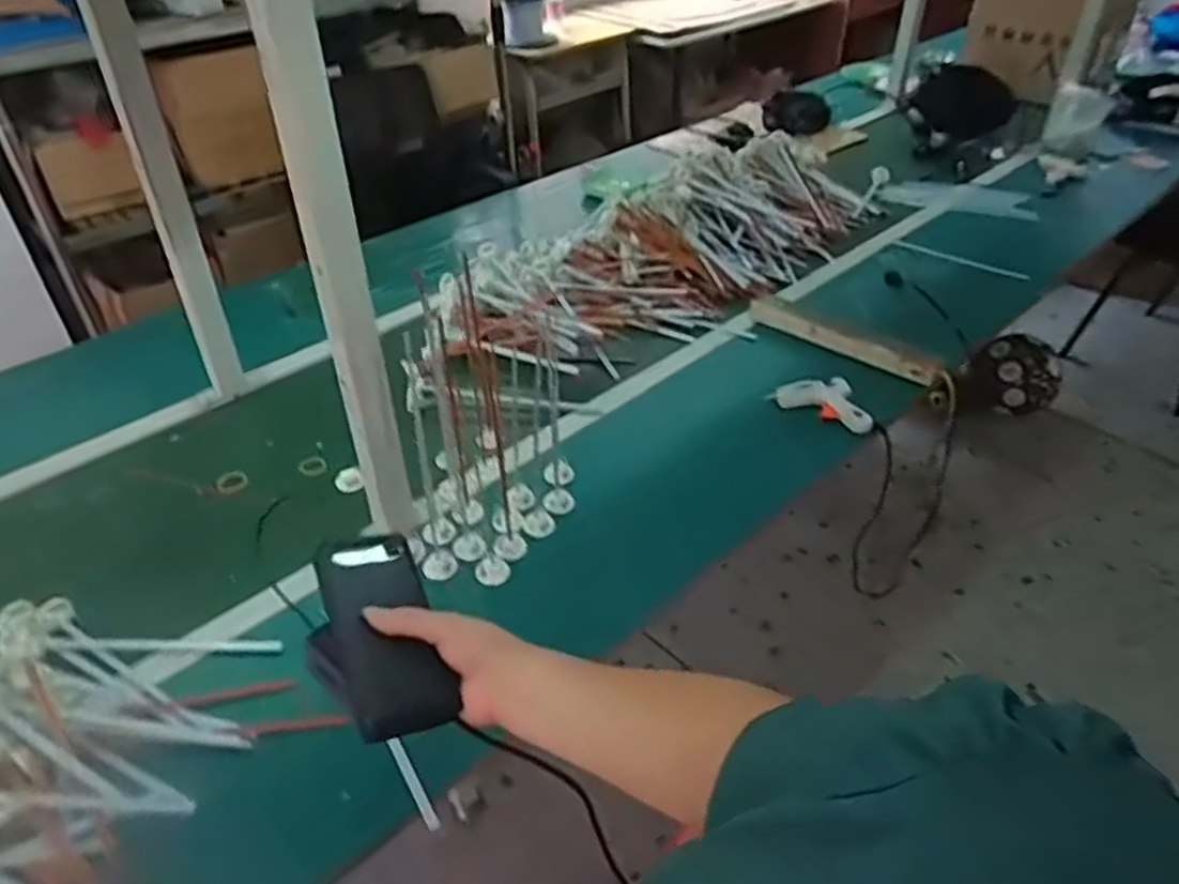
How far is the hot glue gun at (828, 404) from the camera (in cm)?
123.4
